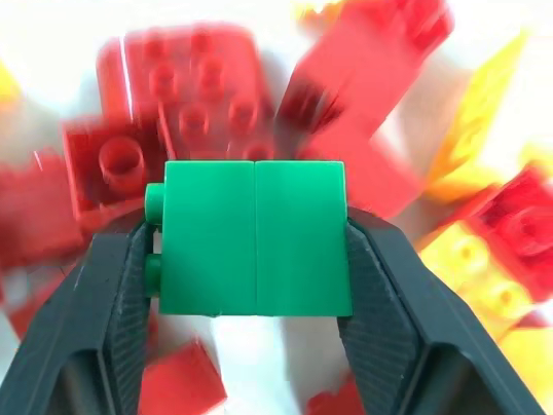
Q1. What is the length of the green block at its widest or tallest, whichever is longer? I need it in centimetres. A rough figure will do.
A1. 3 centimetres.

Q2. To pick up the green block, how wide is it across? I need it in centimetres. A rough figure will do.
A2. Looks like 2 centimetres.

